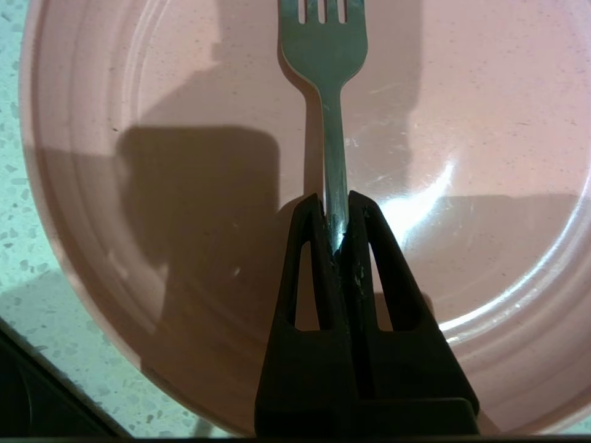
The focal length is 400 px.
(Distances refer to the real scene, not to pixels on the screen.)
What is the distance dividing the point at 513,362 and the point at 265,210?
0.091 m

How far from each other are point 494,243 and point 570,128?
0.045m

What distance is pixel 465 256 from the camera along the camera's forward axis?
0.418 feet

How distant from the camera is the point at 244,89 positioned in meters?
0.129

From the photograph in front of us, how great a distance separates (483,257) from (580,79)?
0.212 feet

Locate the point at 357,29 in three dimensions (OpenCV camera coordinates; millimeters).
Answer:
(19, -60, 126)

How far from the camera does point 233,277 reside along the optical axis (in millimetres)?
127

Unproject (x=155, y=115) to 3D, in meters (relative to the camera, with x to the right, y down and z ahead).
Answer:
(-0.044, -0.033, 0.126)

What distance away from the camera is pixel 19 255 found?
131mm

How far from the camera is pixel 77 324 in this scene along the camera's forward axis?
131 mm

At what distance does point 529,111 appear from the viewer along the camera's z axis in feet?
0.415

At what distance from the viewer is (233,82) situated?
12.9 centimetres

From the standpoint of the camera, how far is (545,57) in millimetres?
125

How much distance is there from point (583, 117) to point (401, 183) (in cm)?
6.3
